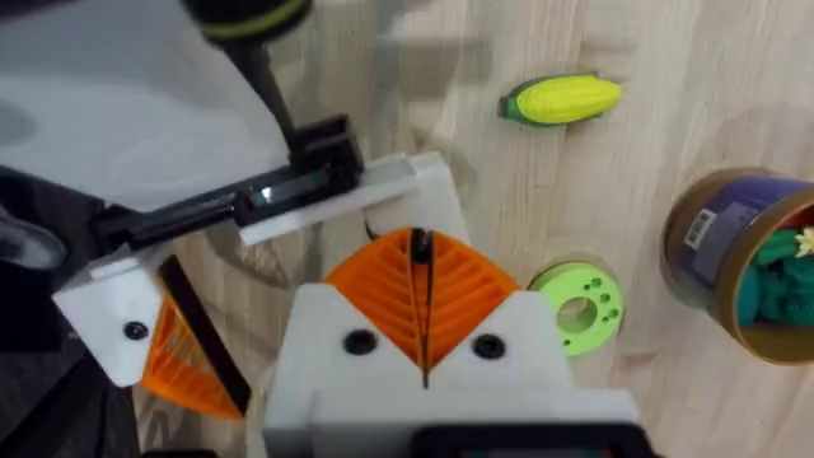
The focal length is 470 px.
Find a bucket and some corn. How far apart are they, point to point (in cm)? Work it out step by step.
Bucket: at (735, 249), depth ≈ 33.2 cm
Corn: at (561, 98), depth ≈ 34.0 cm
Difference across the image ≈ 16.4 cm
Depth difference = 34.0 − 33.2 = 0.8 cm
Straight-line distance = √(difference across the image² + depth difference²) = √(16.4² + 0.8²) = 16.4 cm
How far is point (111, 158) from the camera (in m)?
0.125
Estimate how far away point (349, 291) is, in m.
0.164
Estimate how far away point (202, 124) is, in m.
0.128
